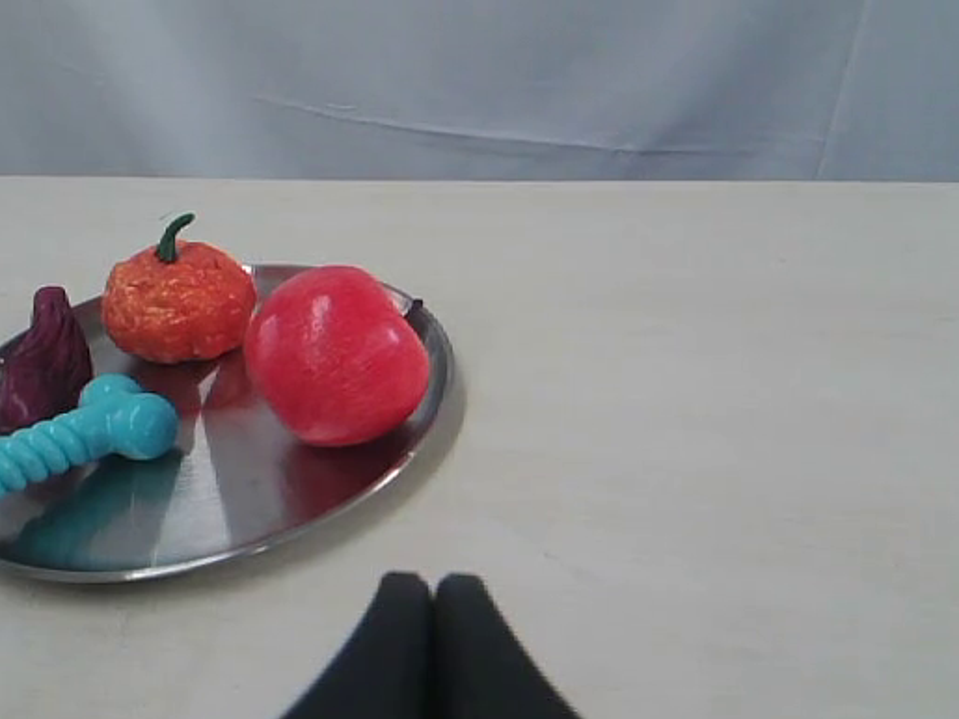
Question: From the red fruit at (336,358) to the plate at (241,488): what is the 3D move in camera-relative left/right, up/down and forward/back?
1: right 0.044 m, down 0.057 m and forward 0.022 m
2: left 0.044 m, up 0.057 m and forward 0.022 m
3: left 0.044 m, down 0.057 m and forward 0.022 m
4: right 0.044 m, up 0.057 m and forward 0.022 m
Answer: 3

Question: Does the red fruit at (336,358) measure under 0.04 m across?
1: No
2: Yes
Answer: 1

